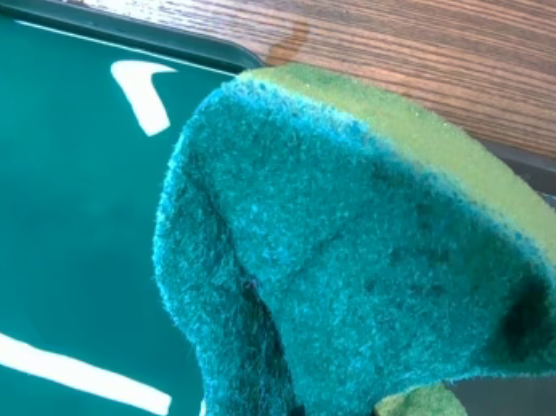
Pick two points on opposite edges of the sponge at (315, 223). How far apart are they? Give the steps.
Real span: about 5.3 cm
Opposite edges: (252, 71), (387, 396)
Span in the image = sqrt((387 - 252)^2 + (396 - 71)^2) = 352 px
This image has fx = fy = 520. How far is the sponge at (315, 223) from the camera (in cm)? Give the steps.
Distance = focal length * real span / span in the image = 520 * 5.3 / 352 = 7.8 cm
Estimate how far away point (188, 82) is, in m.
0.208
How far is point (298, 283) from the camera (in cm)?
8.0
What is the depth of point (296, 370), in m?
0.084
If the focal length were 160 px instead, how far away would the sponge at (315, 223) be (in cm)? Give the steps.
Distance = focal length * real span / span in the image = 160 * 5.3 / 352 = 2.4 cm
